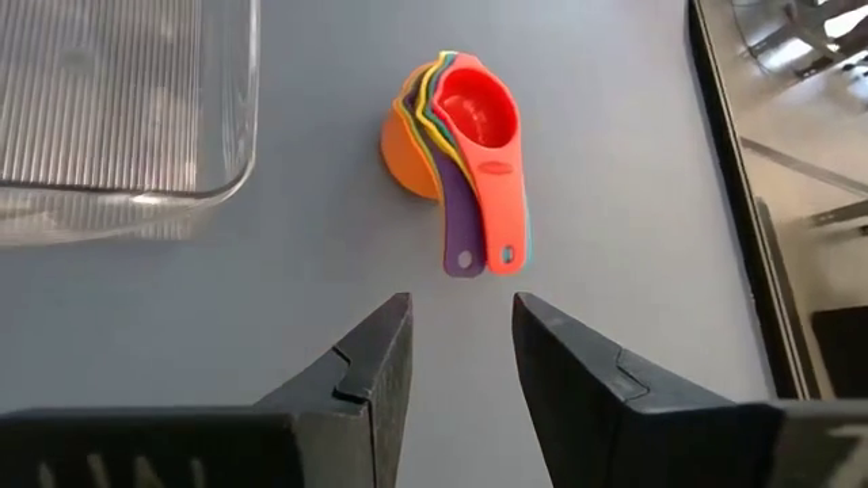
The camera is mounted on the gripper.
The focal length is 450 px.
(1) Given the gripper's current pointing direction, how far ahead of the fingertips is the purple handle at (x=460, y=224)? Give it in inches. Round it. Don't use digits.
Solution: six inches
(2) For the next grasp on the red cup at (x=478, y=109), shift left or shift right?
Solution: right
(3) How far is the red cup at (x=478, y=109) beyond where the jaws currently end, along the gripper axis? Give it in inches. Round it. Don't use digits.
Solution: eight inches
